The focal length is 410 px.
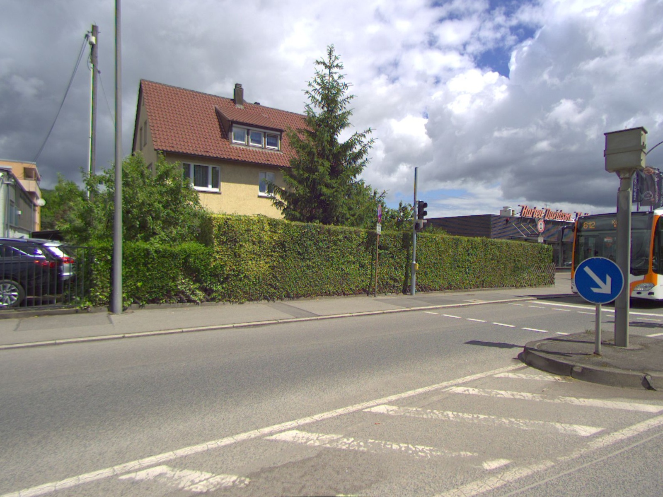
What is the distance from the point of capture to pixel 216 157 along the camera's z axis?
911 inches

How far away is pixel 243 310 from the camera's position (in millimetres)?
9429

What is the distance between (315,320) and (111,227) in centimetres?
482

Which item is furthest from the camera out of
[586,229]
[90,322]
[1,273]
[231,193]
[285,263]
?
[231,193]

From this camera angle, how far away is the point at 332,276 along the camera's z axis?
1234cm

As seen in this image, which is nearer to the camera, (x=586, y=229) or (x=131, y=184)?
(x=131, y=184)

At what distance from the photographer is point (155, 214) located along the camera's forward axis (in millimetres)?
9685

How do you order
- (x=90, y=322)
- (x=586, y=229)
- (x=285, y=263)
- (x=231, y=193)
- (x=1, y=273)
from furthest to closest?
(x=231, y=193) → (x=586, y=229) → (x=285, y=263) → (x=1, y=273) → (x=90, y=322)

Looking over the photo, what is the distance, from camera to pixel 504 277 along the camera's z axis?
1764 centimetres

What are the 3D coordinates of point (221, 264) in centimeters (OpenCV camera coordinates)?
(-281, 40, 1035)

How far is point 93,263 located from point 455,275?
1214 cm

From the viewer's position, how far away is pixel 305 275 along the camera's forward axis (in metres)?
11.8

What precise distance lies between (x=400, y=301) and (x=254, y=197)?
15146 millimetres

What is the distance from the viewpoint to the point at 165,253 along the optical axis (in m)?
9.55

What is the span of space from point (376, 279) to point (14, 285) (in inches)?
374

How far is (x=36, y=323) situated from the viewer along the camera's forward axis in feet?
24.5

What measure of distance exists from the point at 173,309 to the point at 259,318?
2177mm

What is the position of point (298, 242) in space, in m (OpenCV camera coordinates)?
(-0.93, -0.15, 11.57)

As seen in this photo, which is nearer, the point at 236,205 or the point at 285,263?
the point at 285,263

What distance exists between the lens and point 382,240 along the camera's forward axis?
531 inches

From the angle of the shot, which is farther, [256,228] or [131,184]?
[256,228]

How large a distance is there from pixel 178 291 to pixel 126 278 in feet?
4.01

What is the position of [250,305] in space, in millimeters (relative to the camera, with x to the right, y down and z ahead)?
(-1999, 1361, 10029)
